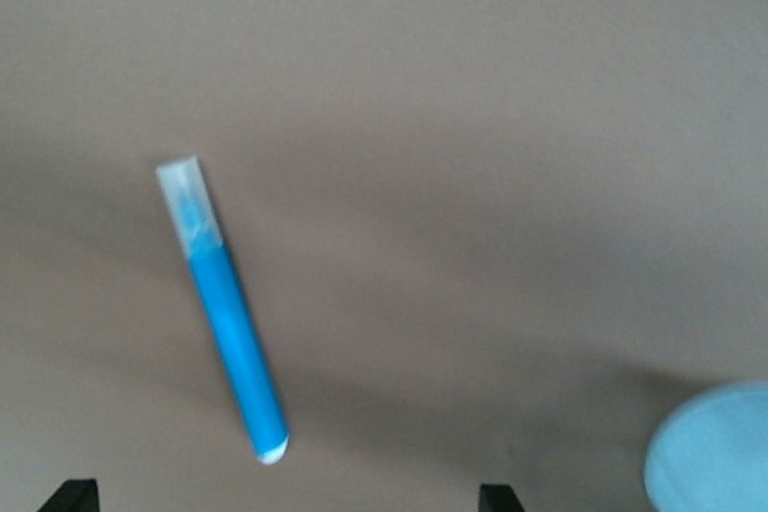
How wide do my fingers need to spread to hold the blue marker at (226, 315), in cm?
1.6 cm
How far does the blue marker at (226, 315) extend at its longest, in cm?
13.4 cm
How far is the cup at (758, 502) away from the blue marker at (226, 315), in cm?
25.2 cm
